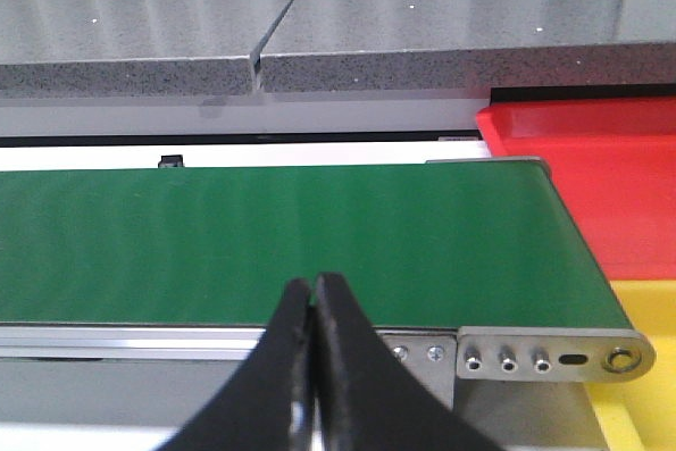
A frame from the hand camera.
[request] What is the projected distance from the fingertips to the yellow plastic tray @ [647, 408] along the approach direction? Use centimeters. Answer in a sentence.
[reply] In the pointing direction, the distance still to close between the jaws and the yellow plastic tray @ [647, 408] is 12.8 cm.
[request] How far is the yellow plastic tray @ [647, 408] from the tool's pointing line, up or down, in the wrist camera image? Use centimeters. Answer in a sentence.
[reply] The up/down offset of the yellow plastic tray @ [647, 408] from the tool axis, in the gripper frame, is 14.3 cm down.
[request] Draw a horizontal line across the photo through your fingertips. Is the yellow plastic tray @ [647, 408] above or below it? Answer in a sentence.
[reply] In the photo, the yellow plastic tray @ [647, 408] is below the fingertips.
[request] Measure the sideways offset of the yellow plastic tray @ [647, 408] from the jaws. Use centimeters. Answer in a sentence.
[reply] The TCP must translate sideways to align with the yellow plastic tray @ [647, 408], by 16.7 cm right.
